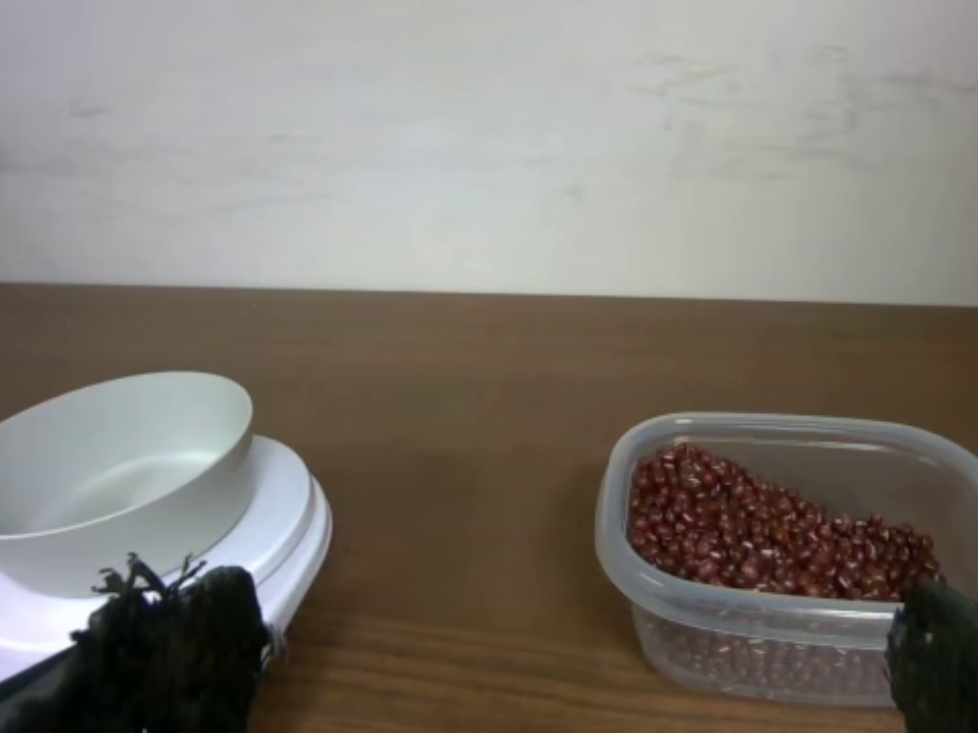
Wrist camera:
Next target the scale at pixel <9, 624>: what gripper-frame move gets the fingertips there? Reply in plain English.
To get to the scale at pixel <9, 624>: 9.2 inches to the left, 5.3 inches down and 4.9 inches forward.
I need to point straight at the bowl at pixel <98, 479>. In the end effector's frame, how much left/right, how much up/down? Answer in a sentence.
Move the gripper 9.7 inches to the left and 4.6 inches down.
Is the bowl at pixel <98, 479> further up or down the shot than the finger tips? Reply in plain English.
The bowl at pixel <98, 479> is further up in the shot.
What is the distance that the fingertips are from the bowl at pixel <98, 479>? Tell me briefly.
Approximately 13.3 inches.
